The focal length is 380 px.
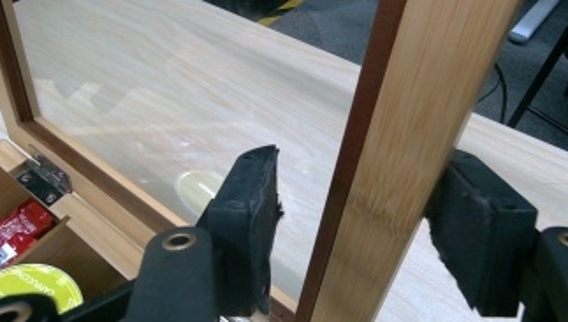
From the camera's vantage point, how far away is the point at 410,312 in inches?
8.94

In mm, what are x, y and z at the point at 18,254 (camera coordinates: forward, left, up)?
(204, 131, -46)

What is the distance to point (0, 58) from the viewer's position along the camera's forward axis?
19.8 cm

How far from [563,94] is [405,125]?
1.493 meters

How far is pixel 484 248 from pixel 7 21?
0.222m

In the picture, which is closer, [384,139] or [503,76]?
[384,139]

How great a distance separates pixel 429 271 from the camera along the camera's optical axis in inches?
9.49

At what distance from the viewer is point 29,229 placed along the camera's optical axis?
217mm

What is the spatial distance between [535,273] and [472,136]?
0.889 feet

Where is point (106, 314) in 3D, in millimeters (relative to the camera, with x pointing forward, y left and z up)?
(65, 28, -25)

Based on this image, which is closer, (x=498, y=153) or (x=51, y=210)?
(x=51, y=210)

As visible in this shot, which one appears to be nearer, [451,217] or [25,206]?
[451,217]

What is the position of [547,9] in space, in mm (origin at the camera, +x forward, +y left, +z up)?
(1453, -1088, 624)

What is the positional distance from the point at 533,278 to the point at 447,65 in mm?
41

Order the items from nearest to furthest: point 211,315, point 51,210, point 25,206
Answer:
point 211,315, point 51,210, point 25,206

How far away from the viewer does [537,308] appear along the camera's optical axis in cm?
6.2

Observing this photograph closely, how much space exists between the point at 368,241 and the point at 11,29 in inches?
7.78

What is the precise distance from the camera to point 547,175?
0.910 ft

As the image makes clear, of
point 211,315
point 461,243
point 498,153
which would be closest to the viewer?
point 211,315

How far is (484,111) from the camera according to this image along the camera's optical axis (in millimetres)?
1188

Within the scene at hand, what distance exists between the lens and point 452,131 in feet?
0.232

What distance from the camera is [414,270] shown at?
0.243 metres

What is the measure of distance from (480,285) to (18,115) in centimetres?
23.7
